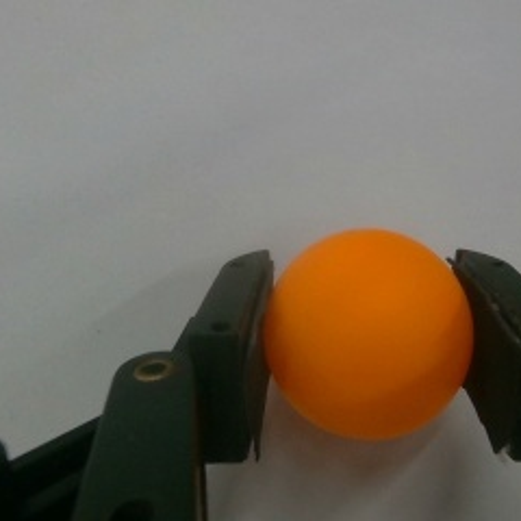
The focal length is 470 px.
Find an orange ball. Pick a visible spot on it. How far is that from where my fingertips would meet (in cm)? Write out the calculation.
Where the fingertips would meet: at (357, 292), depth ≈ 11.4 cm
Orange ball: at (370, 324), depth ≈ 6.6 cm
Forward = object depth − fingertip depth = 6.6 − 11.4 = -4.8 cm
Right of the fingertips ≈ -0.2 cm
Down from the fingertips ≈ 0.1 cm
Distance = √(forward² + right² + down²) = √((-4.8)² + (-0.2)² + 0.1²) = 4.8 cm
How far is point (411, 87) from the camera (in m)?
0.18
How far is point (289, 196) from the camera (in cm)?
14.2
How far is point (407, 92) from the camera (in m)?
0.18
